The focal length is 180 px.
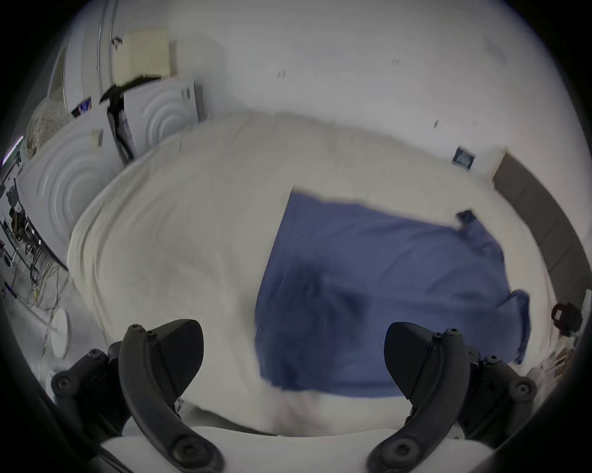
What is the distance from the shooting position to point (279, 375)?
162mm

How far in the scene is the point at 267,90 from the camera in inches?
32.71

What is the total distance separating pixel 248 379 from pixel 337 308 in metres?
0.15

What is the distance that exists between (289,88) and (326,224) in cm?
101.1

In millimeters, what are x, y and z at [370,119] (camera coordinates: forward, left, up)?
(836, -441, 707)

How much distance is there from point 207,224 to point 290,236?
0.15m

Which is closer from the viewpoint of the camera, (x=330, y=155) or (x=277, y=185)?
(x=277, y=185)

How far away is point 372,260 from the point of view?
0.864 feet

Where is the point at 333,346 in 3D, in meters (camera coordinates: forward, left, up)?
(0.188, -0.046, -0.136)

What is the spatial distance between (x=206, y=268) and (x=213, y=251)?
3.1 cm

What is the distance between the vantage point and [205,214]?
1.006 feet

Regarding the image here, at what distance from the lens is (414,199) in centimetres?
38.4

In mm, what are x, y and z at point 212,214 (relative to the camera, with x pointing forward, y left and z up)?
(307, 158, 43)

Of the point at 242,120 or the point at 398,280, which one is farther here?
the point at 242,120

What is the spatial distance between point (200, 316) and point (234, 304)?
5.1 centimetres

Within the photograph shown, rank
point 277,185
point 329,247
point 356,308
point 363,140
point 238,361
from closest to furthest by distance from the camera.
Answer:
point 238,361
point 356,308
point 329,247
point 277,185
point 363,140

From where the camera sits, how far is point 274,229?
11.46 inches

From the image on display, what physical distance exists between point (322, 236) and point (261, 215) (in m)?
0.12

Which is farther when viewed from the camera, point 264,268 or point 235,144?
point 235,144

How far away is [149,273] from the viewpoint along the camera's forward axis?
0.22 metres

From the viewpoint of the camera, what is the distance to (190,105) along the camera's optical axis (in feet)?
2.71

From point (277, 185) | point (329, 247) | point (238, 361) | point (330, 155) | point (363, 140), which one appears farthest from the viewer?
point (363, 140)

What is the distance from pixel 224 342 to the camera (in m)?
0.18
